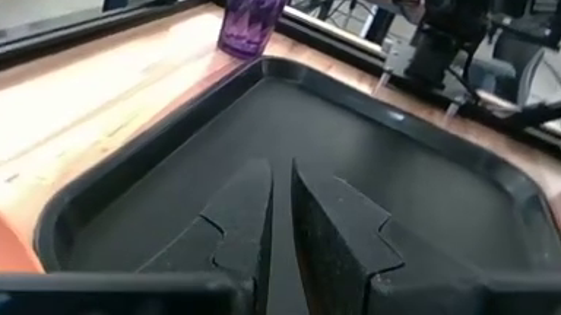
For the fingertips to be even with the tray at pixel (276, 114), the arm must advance 38.1 centimeters.
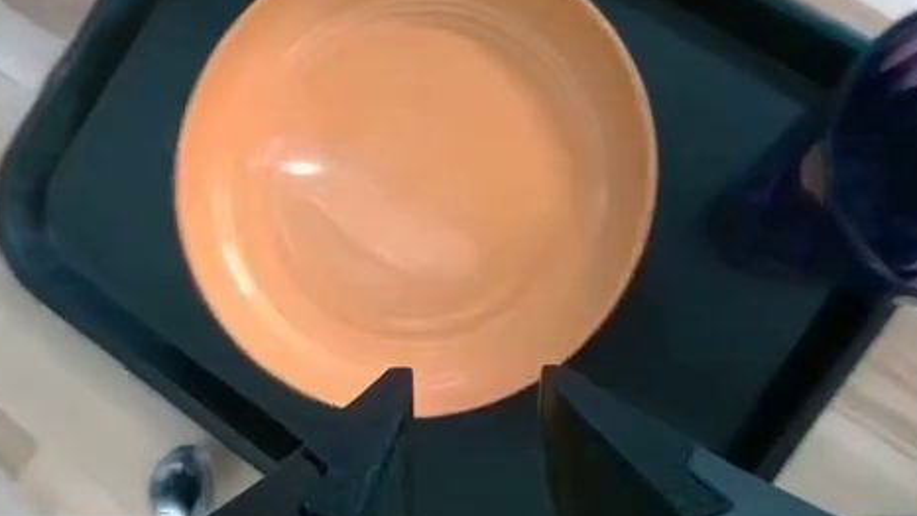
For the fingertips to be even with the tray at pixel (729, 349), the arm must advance 20.4 centimeters.
